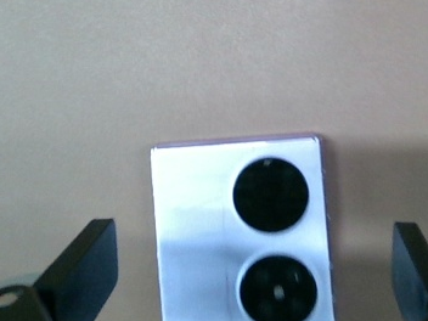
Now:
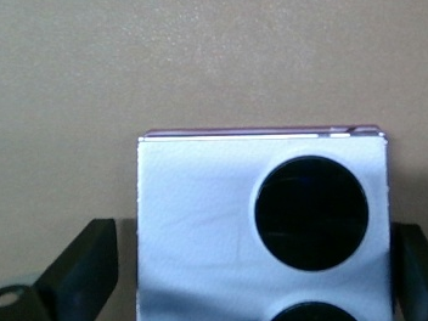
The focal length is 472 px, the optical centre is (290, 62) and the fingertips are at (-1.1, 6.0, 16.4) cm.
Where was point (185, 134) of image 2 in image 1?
[183, 144]
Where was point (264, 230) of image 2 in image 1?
[239, 208]
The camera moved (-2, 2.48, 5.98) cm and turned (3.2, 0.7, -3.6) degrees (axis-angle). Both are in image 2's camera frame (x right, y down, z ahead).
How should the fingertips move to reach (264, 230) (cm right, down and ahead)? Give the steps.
In image 1: (239, 208)
Lens distortion: small
Corrected for the turn = (239, 208) rotated by (-3.2, -0.7, 3.6) degrees = (222, 234)
Parallax in x = 222 - 264 = -42 px
Pixels from centre = 222 - 290 = -68 px
Depth = (focal length × move right - pixels from centre × move ahead) / parallax = (472 × (-2) - (-68) × 5.98) / (-42) = (-944 - (-406.64)) / (-42) = -537.36 / (-42) = 12.8 cm
Right of the camera = (x - centre x) × depth / focal length = (264 - 290) × 12.8 / 472 = -0.7 cm
Down from the camera = (y - centre y) × depth / focal length = (230 - 62) × 12.8 / 472 = 4.6 cm
Offset = (right, down, depth) - fingertips = (-0.7, 4.6, 12.8) - (-1.1, 6.0, 16.4) = (0.4, -1.4, -3.6) cm
Between the fingers? no
